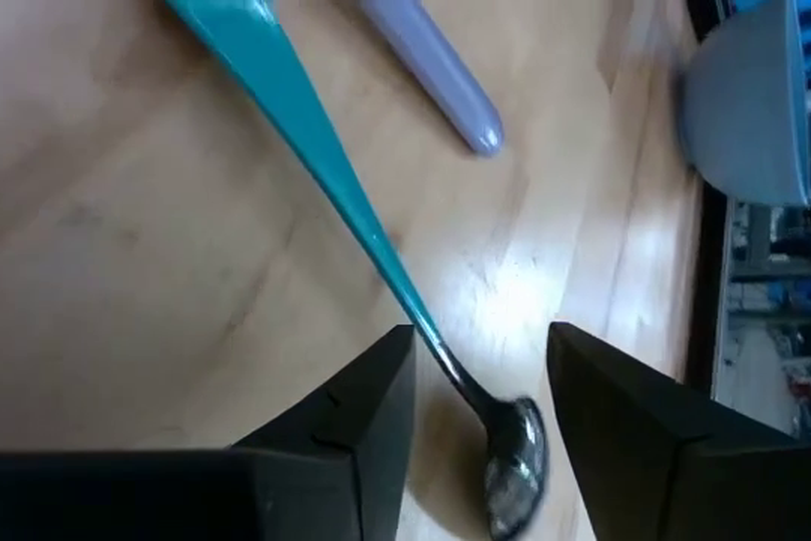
In the wrist camera image, the vertical offset of the dark bowl at column 512, row 460 from the gripper's pointing line is 4.8 cm down.
Seen from the wrist camera, the dark bowl at column 512, row 460 is offset from the fingertips by 1.0 cm right.
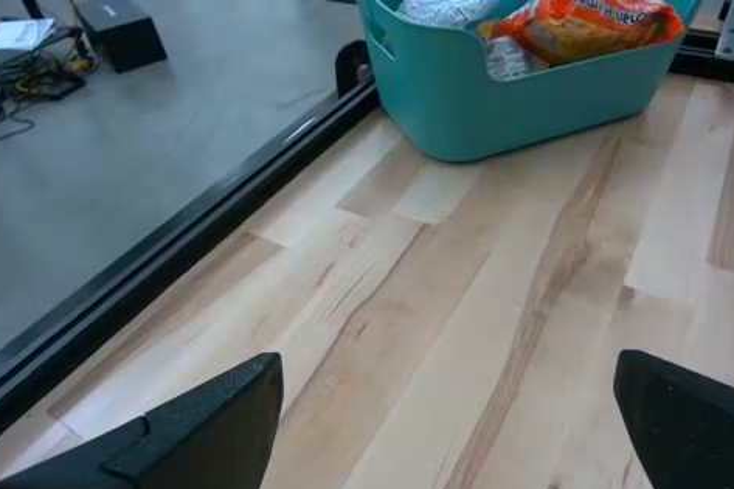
In the wrist camera image, the vertical offset of the teal bin at column 526, row 84 from the gripper's pointing line is 6.8 cm up.
Seen from the wrist camera, the teal bin at column 526, row 84 is offset from the fingertips by 8.0 cm right.
